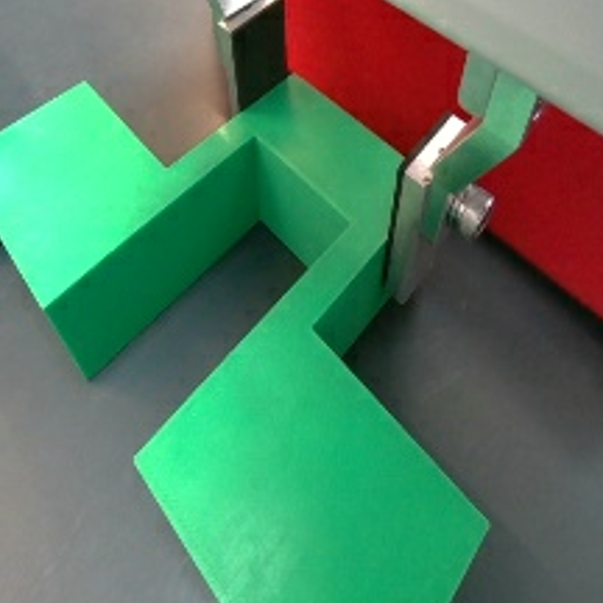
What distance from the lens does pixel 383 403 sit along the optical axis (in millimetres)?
131

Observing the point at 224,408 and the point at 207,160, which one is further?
the point at 207,160

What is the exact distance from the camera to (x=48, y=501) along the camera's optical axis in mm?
118

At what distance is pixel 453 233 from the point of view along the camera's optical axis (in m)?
0.160

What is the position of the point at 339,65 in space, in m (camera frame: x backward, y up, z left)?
(-0.169, 0.070, -0.015)

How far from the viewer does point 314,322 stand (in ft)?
0.392

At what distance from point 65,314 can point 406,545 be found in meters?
0.104

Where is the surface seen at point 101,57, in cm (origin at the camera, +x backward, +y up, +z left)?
(-21.1, 9.0, 9.8)

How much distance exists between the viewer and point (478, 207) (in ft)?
0.363

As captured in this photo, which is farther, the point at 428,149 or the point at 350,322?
the point at 350,322

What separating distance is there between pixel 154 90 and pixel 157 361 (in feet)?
0.357

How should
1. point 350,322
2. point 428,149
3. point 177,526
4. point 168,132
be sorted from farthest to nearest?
point 168,132
point 350,322
point 428,149
point 177,526

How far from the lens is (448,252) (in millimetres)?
156

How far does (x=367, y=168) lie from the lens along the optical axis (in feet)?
0.483

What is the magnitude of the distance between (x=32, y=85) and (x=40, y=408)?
0.431 ft

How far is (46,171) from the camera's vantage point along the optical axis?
0.478 feet

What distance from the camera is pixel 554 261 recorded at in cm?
13.7

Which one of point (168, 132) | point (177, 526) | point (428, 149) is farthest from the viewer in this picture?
point (168, 132)

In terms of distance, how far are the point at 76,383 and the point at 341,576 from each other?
0.298 ft

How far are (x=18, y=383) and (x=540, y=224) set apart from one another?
0.166 metres

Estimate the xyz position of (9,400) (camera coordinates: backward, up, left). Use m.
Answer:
(-0.131, -0.022, 0.088)

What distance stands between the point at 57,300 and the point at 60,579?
0.055 meters
